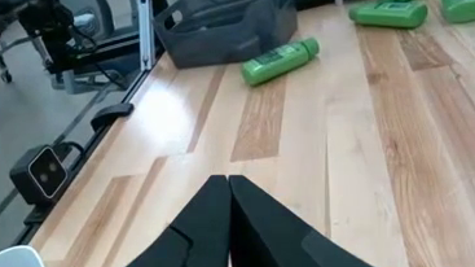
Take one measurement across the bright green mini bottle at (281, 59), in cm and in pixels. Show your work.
Real span ~ 10.3 cm
Opposite edges: (244, 76), (318, 44)
Apparent span = sqrt((318 - 244)**2 + (76 - 44)**2) = 81 px
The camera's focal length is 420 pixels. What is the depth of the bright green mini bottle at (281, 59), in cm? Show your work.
Depth = focal length * real span / apparent span = 420 * 10.3 / 81 = 53.4 cm
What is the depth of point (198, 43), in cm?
62.3
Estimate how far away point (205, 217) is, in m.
0.079
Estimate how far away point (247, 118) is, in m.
0.462
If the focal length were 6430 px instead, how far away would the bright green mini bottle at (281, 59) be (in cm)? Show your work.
Depth = focal length * real span / apparent span = 6430 * 10.3 / 81 = 817.6 cm
